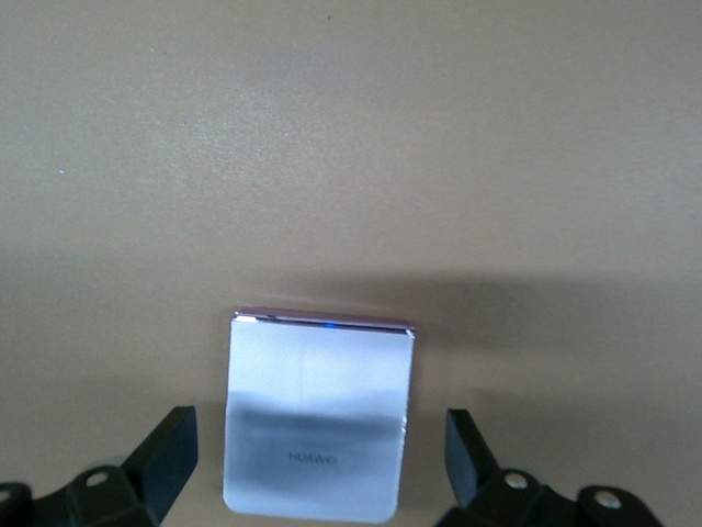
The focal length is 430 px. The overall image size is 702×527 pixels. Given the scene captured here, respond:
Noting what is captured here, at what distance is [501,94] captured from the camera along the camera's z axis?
6.89 inches

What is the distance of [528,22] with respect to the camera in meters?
0.172

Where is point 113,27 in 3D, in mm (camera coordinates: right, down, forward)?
(-102, -101, 179)

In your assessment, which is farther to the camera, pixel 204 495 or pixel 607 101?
pixel 204 495

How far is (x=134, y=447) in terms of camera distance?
0.197 metres

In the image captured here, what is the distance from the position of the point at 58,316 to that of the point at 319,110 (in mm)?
150

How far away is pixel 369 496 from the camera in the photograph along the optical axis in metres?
0.177

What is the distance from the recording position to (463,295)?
0.183 metres

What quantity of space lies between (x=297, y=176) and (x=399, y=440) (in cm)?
11.9

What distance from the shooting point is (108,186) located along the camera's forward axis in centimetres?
18.5

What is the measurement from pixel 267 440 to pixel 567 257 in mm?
148

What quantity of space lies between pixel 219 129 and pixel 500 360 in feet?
0.517

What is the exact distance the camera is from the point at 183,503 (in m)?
0.200

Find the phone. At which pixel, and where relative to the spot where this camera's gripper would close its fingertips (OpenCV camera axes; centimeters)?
[319, 417], offset (-0.3, 0.3, 1.2)

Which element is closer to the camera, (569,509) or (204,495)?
(569,509)

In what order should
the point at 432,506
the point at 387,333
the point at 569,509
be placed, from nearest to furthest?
the point at 569,509 < the point at 387,333 < the point at 432,506

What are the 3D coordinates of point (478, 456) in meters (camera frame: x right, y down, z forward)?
(0.035, 0.053, 0.116)

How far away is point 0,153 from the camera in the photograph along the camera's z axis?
0.186m
